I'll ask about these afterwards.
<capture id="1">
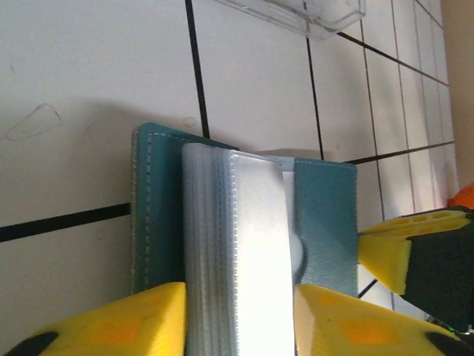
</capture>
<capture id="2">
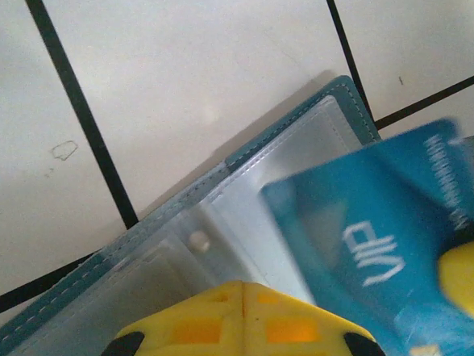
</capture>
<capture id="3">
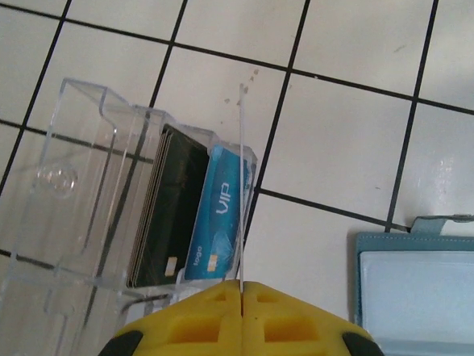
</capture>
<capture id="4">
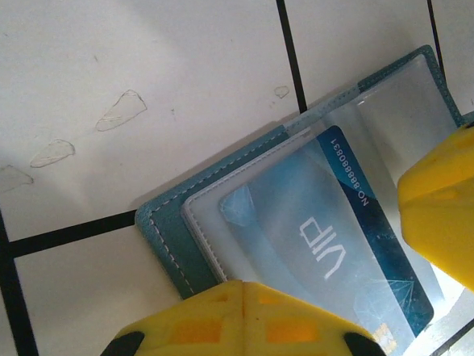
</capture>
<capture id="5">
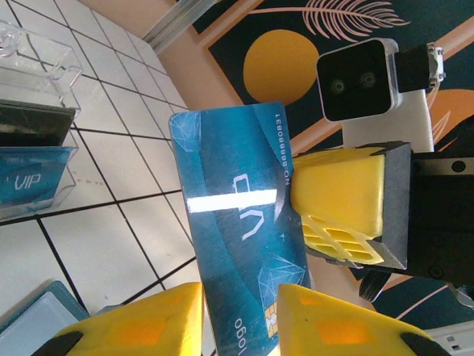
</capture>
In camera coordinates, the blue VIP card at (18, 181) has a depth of 23.1 cm.
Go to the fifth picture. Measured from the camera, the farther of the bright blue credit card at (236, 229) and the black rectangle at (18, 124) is the black rectangle.
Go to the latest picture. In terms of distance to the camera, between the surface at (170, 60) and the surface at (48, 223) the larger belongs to the surface at (170, 60).
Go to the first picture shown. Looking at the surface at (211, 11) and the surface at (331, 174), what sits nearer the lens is the surface at (211, 11).
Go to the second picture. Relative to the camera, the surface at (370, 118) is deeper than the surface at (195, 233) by 3.0 cm.
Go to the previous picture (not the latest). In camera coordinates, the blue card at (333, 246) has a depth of 10.7 cm.
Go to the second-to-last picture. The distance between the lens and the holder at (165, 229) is 8.9 cm.
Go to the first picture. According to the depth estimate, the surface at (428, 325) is 6.7 cm from the camera.
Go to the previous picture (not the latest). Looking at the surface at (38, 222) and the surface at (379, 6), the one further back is the surface at (379, 6).
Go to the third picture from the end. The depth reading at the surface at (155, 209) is 17.1 cm.
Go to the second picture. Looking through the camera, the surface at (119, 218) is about 8.8 cm away.
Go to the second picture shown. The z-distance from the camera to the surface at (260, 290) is 8.3 cm.
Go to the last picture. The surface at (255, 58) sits 76.3 cm from the camera.
